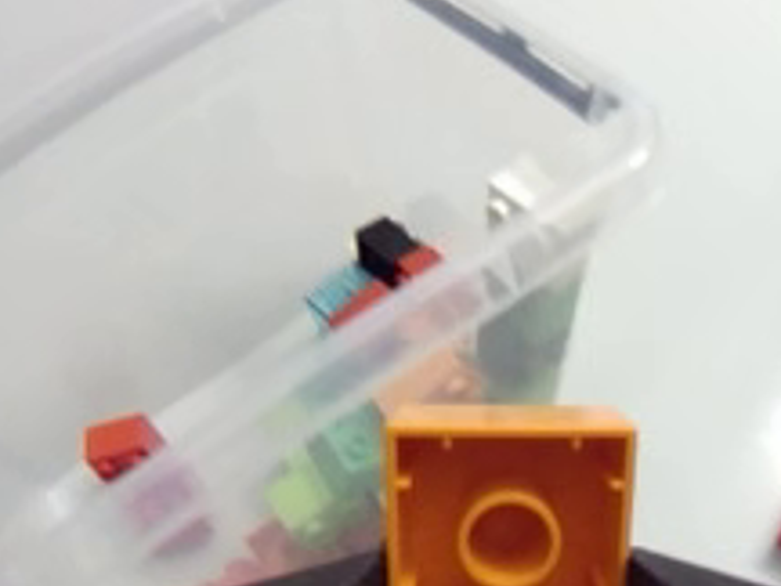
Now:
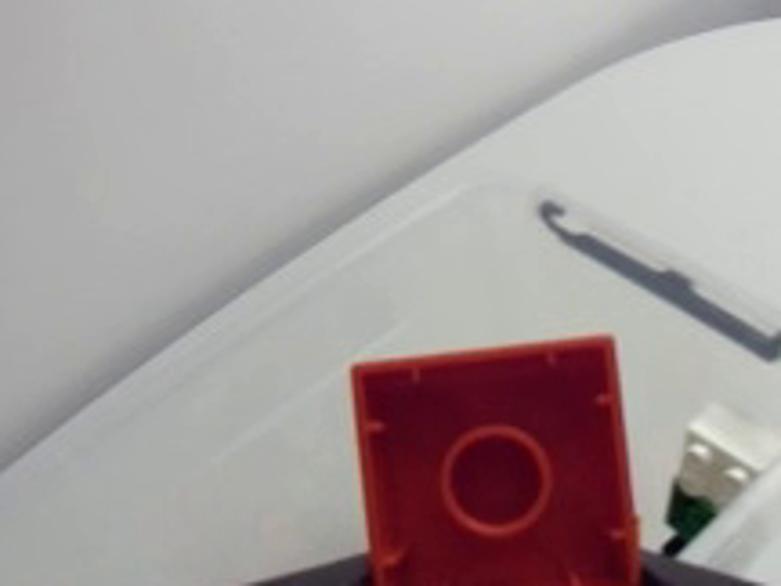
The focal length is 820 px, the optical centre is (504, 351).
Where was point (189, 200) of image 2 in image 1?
out of view
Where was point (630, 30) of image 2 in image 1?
out of view
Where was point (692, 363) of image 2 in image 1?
[510, 119]
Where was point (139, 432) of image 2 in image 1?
out of view
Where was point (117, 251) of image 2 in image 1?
[30, 25]
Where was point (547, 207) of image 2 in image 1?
out of view
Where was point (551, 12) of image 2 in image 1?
out of view
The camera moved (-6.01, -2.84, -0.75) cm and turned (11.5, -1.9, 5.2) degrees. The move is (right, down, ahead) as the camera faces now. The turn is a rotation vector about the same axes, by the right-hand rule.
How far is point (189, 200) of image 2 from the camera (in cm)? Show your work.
Match in image 1: out of view, so can't triangulate
Estimated depth ≈ 54.2 cm
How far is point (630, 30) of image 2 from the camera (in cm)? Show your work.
Match in image 1: out of view, so can't triangulate
Estimated depth ≈ 79.2 cm
